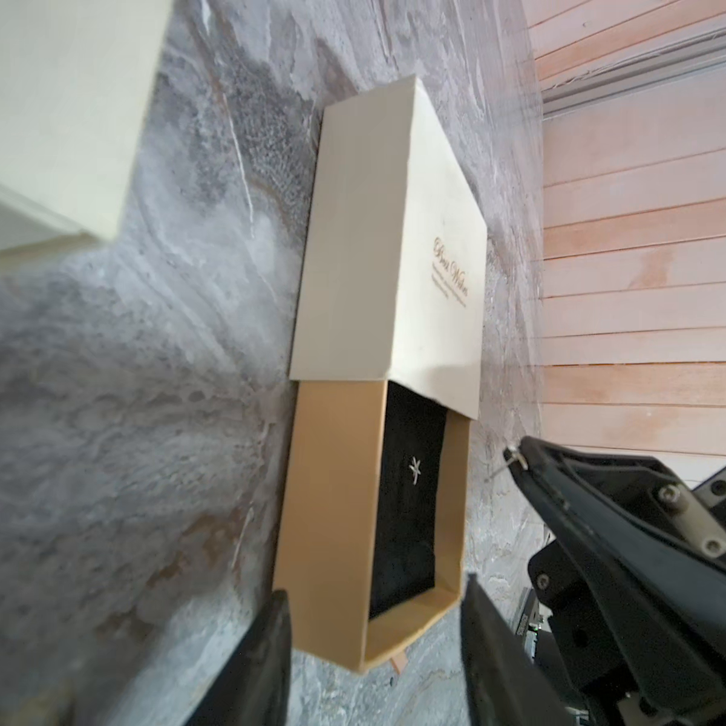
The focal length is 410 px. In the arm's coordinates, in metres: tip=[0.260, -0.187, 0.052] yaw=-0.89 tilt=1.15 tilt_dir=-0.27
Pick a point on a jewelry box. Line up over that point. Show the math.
Jewelry box: pixel (389, 251)
Going straight down, the gripper lands at: (256, 571)
Offset right in the image ~ 0.013 m
Offset up in the image ~ 0.083 m
Image right, in the arm's axes = (cos(yaw), sin(yaw)) = (cos(-0.89), sin(-0.89)) = (0.629, -0.777)
Image up, in the arm's axes = (-sin(yaw), cos(yaw)) = (0.777, 0.629)
Move = offset right * image right + offset up * image up = 0.013 * (0.629, -0.777) + 0.083 * (0.777, 0.629) = (0.073, 0.042) m
Target = tip + move = (0.260, -0.187) + (0.073, 0.042) = (0.333, -0.145) m
Distance to move = sqrt(0.073**2 + 0.042**2) = 0.084 m
Lined up to begin with (within 0.02 m)? 0.084 >= 0.02, so no
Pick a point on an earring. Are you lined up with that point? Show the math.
Earring: pixel (415, 471)
Going straight down, the gripper lands at: (256, 571)
Offset right in the image ~ 0.063 m
Offset up in the image ~ 0.019 m
Image right, in the arm's axes = (cos(yaw), sin(yaw)) = (cos(-0.89), sin(-0.89)) = (0.629, -0.777)
Image up, in the arm's axes = (-sin(yaw), cos(yaw)) = (0.777, 0.629)
Move = offset right * image right + offset up * image up = 0.063 * (0.629, -0.777) + 0.019 * (0.777, 0.629) = (0.054, -0.037) m
Target = tip + move = (0.260, -0.187) + (0.054, -0.037) = (0.314, -0.224) m
Distance to move = sqrt(0.054**2 + (-0.037)**2) = 0.065 m
Lined up (within 0.02 m)? 0.065 >= 0.02, so no
